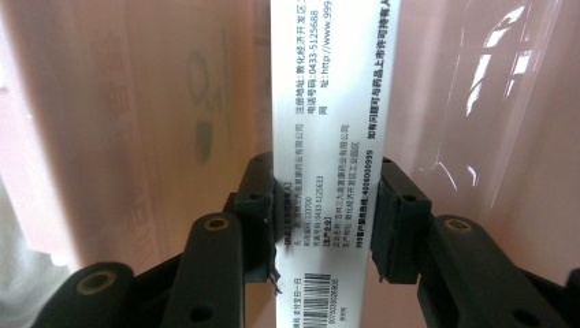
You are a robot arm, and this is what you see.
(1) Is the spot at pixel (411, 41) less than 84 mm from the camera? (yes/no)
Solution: No
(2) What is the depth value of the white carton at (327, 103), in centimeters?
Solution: The white carton at (327, 103) sits about 7.5 cm away.
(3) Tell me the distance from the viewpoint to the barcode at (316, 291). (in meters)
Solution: 0.099 m.
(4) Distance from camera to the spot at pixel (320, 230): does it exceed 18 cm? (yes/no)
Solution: No
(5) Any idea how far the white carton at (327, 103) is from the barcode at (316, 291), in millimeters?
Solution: ~62 mm
